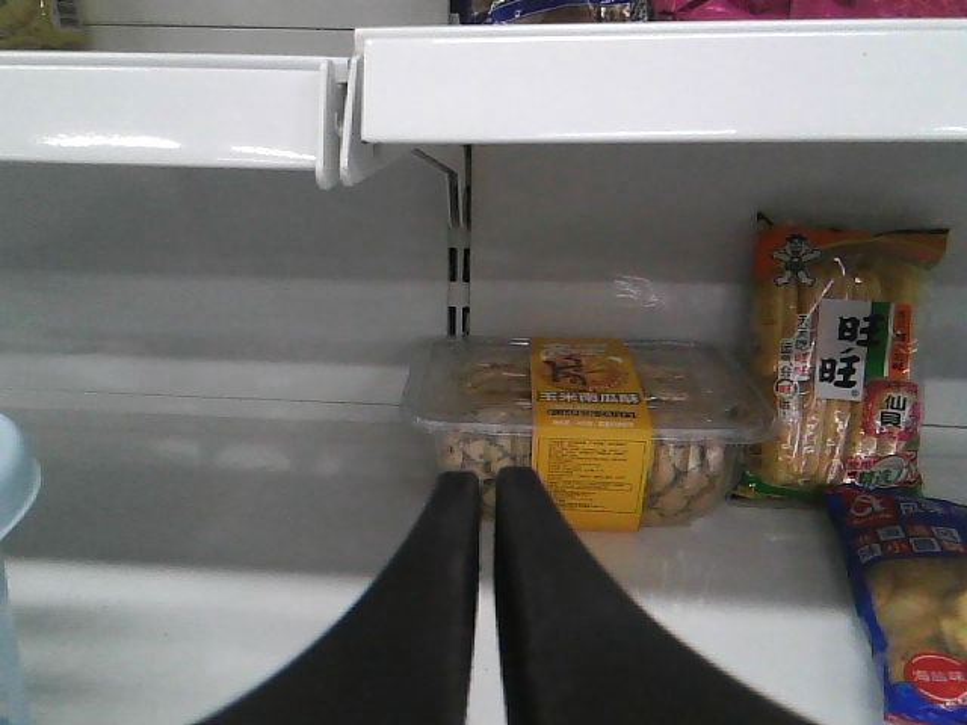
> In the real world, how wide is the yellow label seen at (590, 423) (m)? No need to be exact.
Width-wise, the yellow label seen at (590, 423) comes in at 0.07 meters.
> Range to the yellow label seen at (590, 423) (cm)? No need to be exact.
Measured from the camera, the yellow label seen at (590, 423) is 45 centimeters away.
